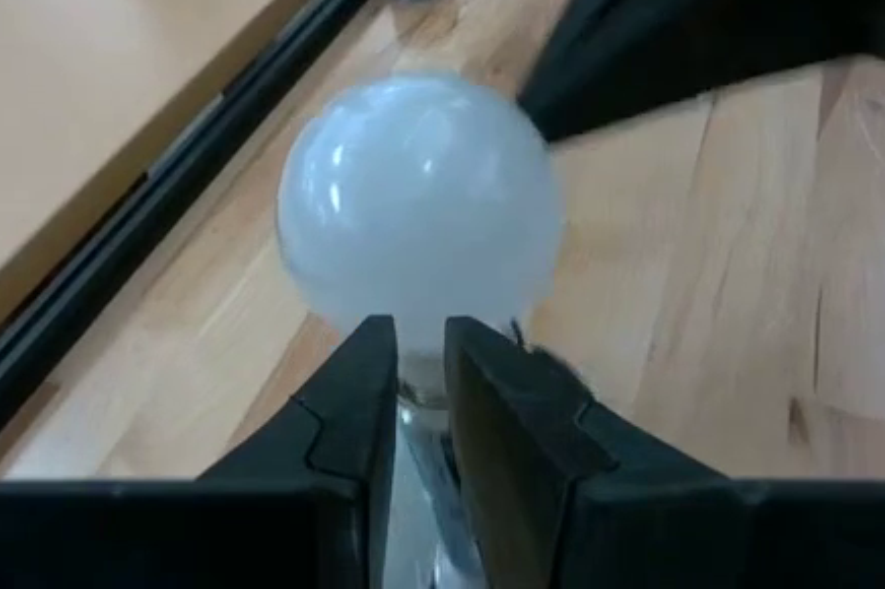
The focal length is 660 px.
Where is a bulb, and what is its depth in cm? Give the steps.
Location: (421, 202)
Opposite edges: (318, 314), (523, 114)
Size in pixels = √((523 − 318)² + (314 − 114)²) = 286 px
True size ≈ 5.8 cm
Distance = focal length × true size ÷ size in pixels = 660 × 5.8 ÷ 286 = 13.4 cm
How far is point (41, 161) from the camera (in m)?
0.420
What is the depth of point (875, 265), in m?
0.248
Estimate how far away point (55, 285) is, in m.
0.318
